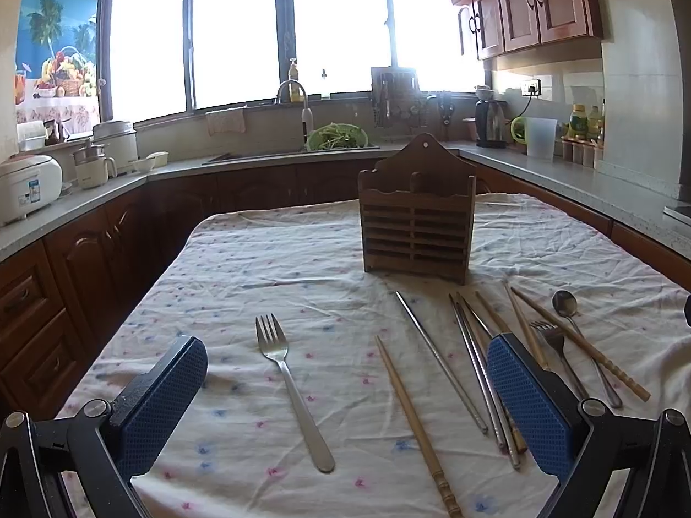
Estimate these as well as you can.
Consider two statements: the fork located at 271,338 is to the right of the wooden chopstick located at 567,330, and the fork located at 271,338 is to the left of the wooden chopstick located at 567,330. Which statement fails, the second claim or the first claim? Return JSON. -> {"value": "the first claim"}
True or false: from the camera, it is false that the thin metal utensil located at 448,372 is left of the fork located at 271,338? Return JSON. -> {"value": "true"}
Seen from the camera, does reaching the thin metal utensil located at 448,372 from its left put the hand between the wooden chopstick located at 567,330 and the thin metal utensil located at 448,372? Return JSON. -> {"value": "no"}
